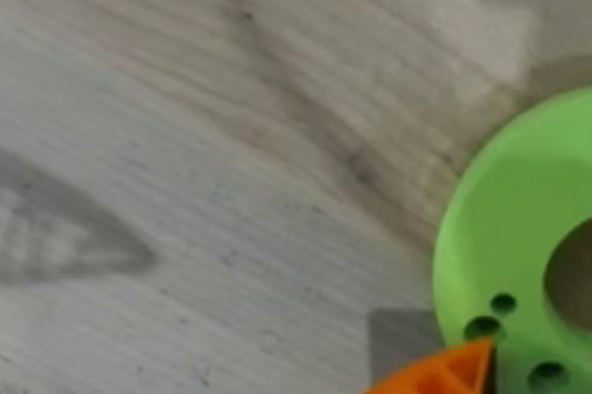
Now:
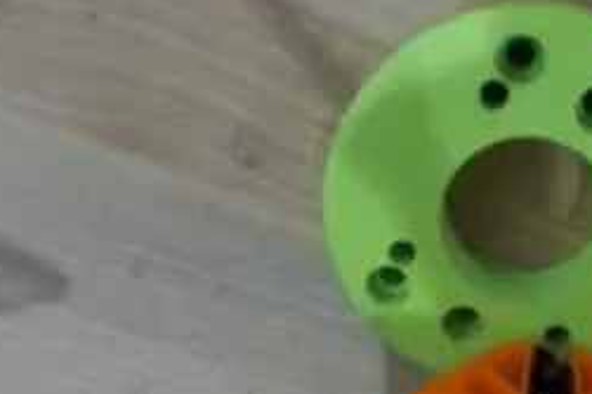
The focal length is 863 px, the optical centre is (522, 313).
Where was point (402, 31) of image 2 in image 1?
[537, 83]
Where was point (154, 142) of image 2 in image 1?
[276, 142]
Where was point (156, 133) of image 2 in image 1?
[281, 133]
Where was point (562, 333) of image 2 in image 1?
out of view
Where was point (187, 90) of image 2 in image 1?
[321, 99]
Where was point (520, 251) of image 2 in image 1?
out of view
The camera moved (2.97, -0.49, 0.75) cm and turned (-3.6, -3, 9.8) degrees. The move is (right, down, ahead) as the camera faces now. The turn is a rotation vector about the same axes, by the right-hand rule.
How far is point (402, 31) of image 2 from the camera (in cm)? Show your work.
In image 1: (537, 83)
Lens distortion: small
Corrected for the turn = (537, 83) rotated by (3.6, 3, -9.8) degrees = (538, 21)
Parallax in x = 538 - 402 = 136 px
Pixels from centre = 538 - 522 = 16 px
Depth = (focal length * move right - pixels from centre * move ahead) / parallax = (863 * 2.97 - 16 * 0.75) / 136 = (2563.11 - 12) / 136 = 2551.11 / 136 = 18.8 cm
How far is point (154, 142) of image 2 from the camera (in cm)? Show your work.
In image 1: (276, 142)
Lens distortion: small
Corrected for the turn = (276, 142) rotated by (3.6, 3, -9.8) degrees = (291, 129)
Parallax in x = 291 - 154 = 137 px
Pixels from centre = 291 - 522 = -231 px
Depth = (focal length * move right - pixels from centre * move ahead) / parallax = (863 * 2.97 - (-231) * 0.75) / 137 = (2563.11 - (-173.25)) / 137 = 2736.36 / 137 = 20.0 cm
